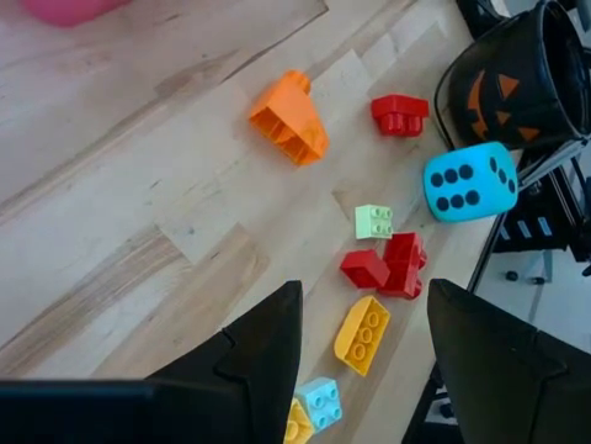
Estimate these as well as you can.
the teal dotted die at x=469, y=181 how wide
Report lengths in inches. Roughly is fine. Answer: Something like 4 in.
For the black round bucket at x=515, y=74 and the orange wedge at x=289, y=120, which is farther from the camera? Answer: That's the black round bucket.
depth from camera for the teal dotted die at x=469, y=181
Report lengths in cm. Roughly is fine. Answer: 43 cm.
